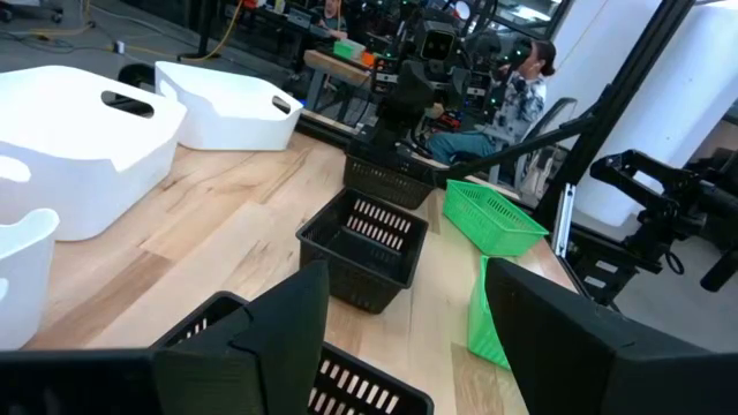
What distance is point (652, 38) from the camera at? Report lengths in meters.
It's about 0.621 m away.
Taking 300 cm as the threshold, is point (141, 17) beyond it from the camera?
yes
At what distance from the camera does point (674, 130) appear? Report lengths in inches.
It's 115.1 in away.
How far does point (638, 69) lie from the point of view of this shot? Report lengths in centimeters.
Maybe 64.2 cm.
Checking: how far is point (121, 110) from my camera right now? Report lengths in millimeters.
Around 433 mm.
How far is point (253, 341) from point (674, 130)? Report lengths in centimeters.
It's about 379.7 cm.
